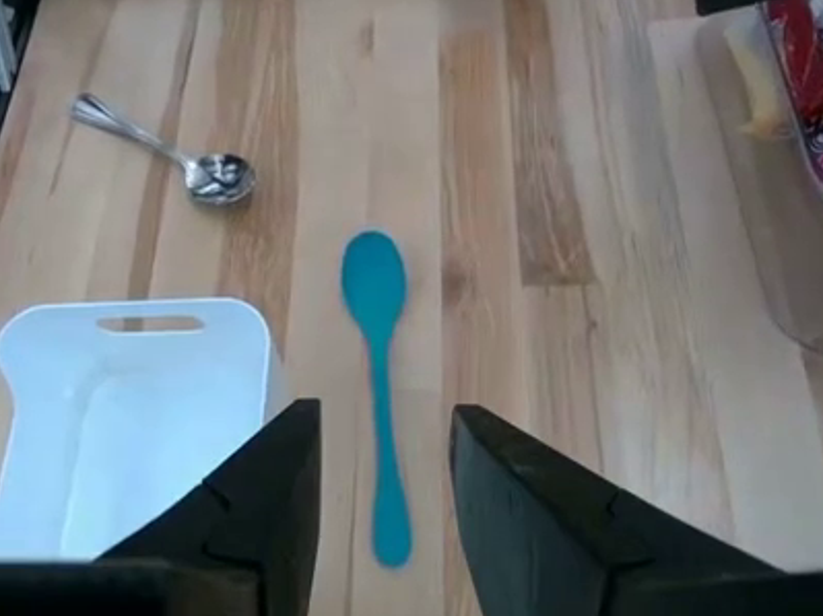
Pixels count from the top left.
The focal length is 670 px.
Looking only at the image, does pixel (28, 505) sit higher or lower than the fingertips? lower
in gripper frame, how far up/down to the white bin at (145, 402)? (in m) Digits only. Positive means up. -0.126
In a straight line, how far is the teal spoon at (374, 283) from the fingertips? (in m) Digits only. 0.272
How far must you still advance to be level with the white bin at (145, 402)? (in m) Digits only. 0.244
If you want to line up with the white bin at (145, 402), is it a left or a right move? left
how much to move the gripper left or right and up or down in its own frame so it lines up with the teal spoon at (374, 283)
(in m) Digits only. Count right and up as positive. 0.016, -0.061
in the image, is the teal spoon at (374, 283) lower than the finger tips no
